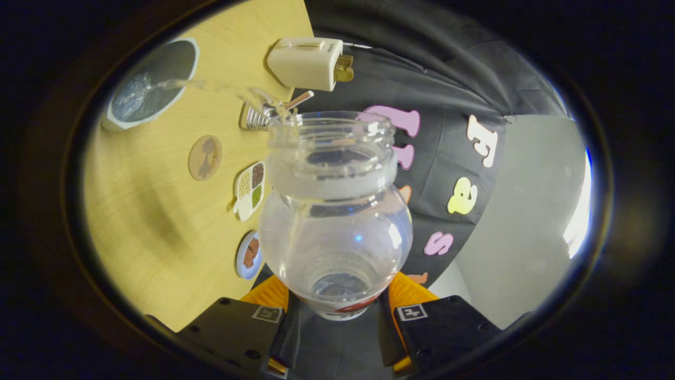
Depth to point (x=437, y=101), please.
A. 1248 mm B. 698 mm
B
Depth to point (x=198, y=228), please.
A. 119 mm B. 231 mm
B
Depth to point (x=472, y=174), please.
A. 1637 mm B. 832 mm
B
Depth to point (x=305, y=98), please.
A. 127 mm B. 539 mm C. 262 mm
C
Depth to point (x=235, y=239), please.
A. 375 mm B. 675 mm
A
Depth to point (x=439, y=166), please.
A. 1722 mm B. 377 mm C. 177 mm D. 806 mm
D
